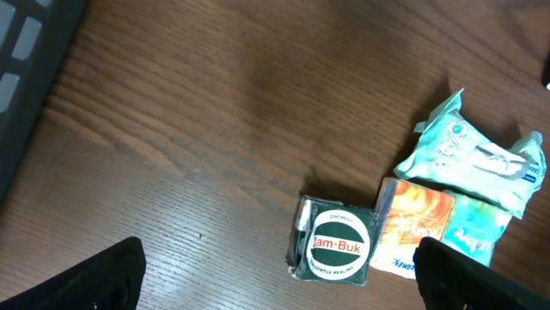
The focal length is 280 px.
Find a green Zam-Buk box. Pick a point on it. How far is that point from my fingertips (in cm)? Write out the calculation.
Where the fingertips would meet: at (274, 254), depth ≈ 9.5 cm
Green Zam-Buk box: at (333, 236), depth ≈ 21.4 cm
Forward = object depth - fingertip depth = 21.4 - 9.5 = 11.9 cm
Right of the fingertips ≈ 4.4 cm
Down from the fingertips ≈ 2.8 cm
Straight-line distance = sqrt(forward^2 + right^2 + down^2) = sqrt(11.9^2 + 4.4^2 + 2.8^2) = 13.0 cm
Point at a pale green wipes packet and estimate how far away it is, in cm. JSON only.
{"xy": [457, 159], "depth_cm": 21.2}
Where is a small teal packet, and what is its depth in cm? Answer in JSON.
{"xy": [478, 220], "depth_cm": 21.9}
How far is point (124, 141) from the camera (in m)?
0.227
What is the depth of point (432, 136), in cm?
21.5
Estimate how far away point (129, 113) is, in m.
0.226
